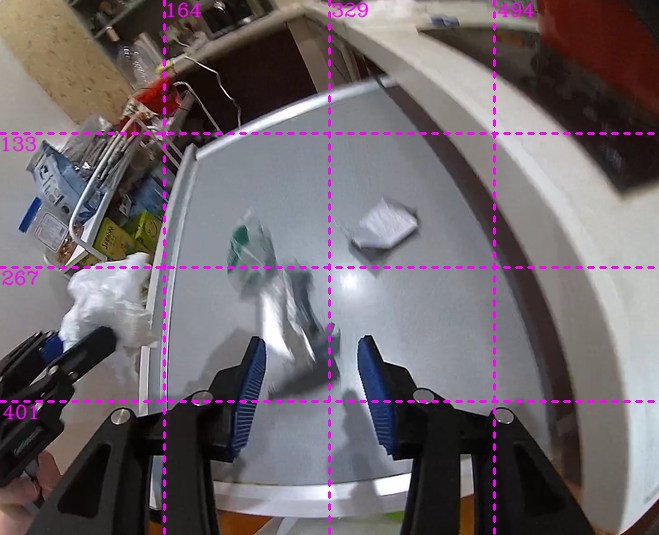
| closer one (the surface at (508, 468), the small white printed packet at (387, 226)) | surface at (508, 468) |
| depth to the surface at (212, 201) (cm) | 36.7 |
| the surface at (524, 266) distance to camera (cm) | 19.5 |
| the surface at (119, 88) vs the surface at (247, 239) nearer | surface at (247, 239) |
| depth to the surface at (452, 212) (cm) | 24.2 |
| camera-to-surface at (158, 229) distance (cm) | 68.3 |
